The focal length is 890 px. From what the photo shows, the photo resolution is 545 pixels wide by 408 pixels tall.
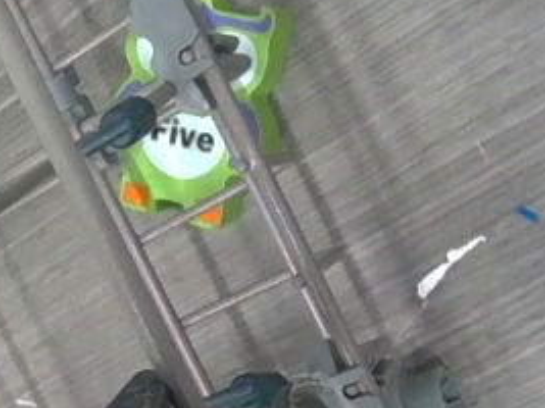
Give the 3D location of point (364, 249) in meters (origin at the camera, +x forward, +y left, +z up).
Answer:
(0.282, -0.029, -0.015)

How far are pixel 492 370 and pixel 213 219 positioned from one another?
100mm

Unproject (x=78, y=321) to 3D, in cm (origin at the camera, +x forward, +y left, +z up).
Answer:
(31.8, 7.1, -4.3)

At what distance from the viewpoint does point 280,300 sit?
292 millimetres

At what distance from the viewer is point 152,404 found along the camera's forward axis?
12.2 centimetres

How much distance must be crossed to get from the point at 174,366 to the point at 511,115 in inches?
6.36

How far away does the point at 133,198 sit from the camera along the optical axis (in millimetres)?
293

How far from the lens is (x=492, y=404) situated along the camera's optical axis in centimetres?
27.4

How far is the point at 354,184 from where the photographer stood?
28.1 cm

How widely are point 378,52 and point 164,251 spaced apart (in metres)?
0.098

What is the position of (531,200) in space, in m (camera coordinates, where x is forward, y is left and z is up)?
(0.265, -0.076, 0.000)

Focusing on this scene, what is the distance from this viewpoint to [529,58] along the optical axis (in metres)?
0.262

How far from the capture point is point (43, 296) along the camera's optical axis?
32.2cm

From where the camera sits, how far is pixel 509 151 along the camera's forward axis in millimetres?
266

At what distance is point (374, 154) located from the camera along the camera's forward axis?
278 millimetres
